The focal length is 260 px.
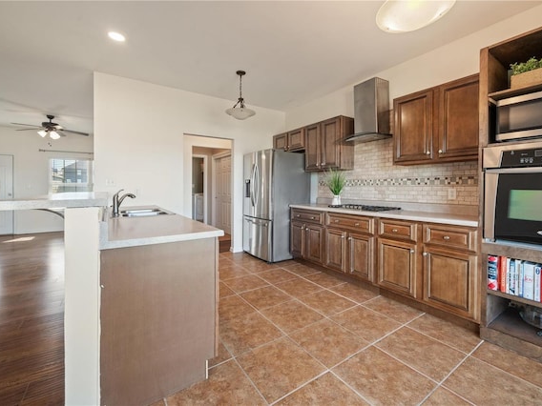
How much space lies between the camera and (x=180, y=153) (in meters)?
4.14

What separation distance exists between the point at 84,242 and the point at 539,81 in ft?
9.24

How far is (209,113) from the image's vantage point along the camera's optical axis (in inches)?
173

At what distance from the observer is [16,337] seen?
212cm

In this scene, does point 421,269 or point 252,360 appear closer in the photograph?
point 252,360

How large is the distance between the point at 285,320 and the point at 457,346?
1298mm

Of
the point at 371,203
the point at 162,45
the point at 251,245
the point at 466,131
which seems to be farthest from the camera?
the point at 251,245

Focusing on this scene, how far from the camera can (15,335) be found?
7.04 ft

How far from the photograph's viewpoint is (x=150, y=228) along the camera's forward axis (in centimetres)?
170

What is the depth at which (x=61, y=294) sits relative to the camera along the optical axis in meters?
2.94

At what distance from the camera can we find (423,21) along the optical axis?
58.4 inches

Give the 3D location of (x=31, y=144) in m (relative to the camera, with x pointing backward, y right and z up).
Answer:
(-6.73, -5.86, 1.44)

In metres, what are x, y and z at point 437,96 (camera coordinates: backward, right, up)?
(-2.50, 1.62, 1.03)

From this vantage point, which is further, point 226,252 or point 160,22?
point 226,252

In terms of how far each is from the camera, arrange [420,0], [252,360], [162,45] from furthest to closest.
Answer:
[162,45] → [252,360] → [420,0]

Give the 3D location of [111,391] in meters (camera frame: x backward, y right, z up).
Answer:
(-1.35, -0.79, -0.94)

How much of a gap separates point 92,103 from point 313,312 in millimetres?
5260

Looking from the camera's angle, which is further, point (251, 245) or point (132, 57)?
point (251, 245)

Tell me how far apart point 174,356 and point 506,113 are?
8.95ft

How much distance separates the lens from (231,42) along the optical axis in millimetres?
2780

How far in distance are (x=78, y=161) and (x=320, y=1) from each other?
7.58 meters

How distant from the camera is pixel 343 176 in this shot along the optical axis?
13.1ft

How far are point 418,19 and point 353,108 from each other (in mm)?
2370
